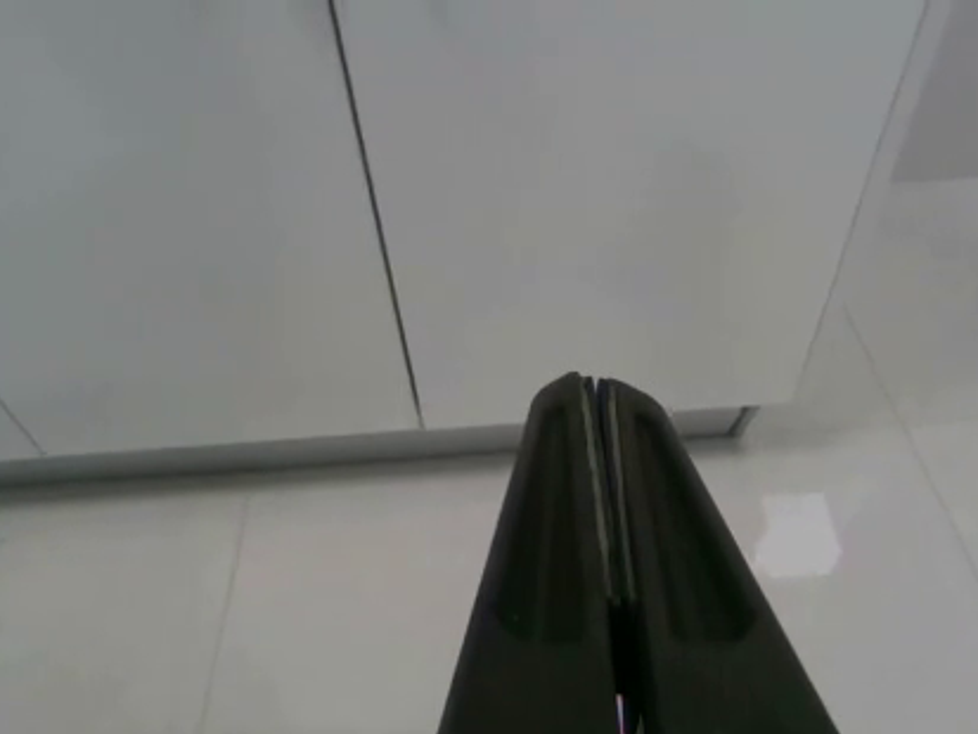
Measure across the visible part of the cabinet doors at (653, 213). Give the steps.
Real size ≈ 40.1 cm
Opposite edges: (382, 213), (853, 213)
Size in pixels = 853 − 382 = 471 px
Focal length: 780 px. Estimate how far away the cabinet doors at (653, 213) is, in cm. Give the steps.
Distance from the camera = focal length × real size / size in pixels = 780 × 40.1 / 471 = 66.4 cm
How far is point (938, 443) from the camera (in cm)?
92.5
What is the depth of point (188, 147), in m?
0.566
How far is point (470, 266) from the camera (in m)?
0.682
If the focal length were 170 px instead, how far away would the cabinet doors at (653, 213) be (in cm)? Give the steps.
Distance from the camera = focal length × real size / size in pixels = 170 × 40.1 / 471 = 14.5 cm
